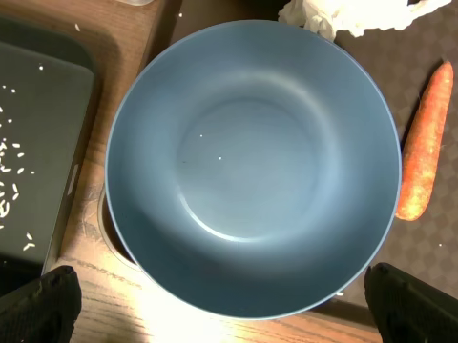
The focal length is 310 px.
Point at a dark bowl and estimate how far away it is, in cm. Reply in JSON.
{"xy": [253, 155], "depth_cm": 25.2}
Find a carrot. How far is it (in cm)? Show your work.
Location: (423, 144)
Endpoints: (408, 220), (437, 70)
Size in pixels = √((437 − 408)² + (220 − 70)²) = 153 px
True size ≈ 12.7 cm
Distance = focal length × true size ÷ size in pixels = 310 × 12.7 ÷ 153 = 25.7 cm
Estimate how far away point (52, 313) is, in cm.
8.1
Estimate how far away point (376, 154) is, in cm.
22.4
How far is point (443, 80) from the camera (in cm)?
25.0
